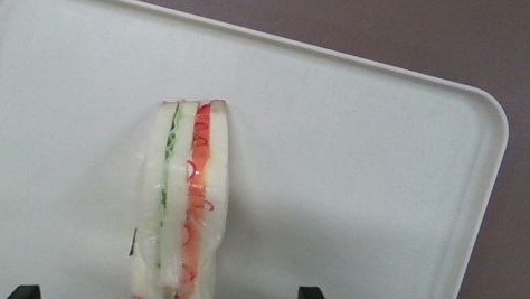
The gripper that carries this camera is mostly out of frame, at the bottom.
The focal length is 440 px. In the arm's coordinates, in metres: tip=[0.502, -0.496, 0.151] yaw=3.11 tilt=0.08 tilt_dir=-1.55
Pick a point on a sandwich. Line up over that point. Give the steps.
Sandwich: at (181, 215)
Where the gripper would land: (183, 235)
Gap right in the image ≈ -0.001 m
Gap up in the image ≈ 0.011 m
Image right, in the arm's axes = (cos(yaw), sin(yaw)) = (cos(3.11), sin(3.11)) = (-1.000, 0.032)
Image up, in the arm's axes = (-sin(yaw), cos(yaw)) = (-0.032, -1.000)
Move = gap right × image right + gap up × image up = -0.001 × (-1.000, 0.032) + 0.011 × (-0.032, -1.000) = (0.001, -0.011) m
New position = tip + move = (0.502, -0.496) + (0.001, -0.011) = (0.503, -0.507) m
Distance to move = √(0.001² + (-0.011)²) = 0.011 m
Lined up already (within 0.02 m)? 0.011 < 0.02, so yes
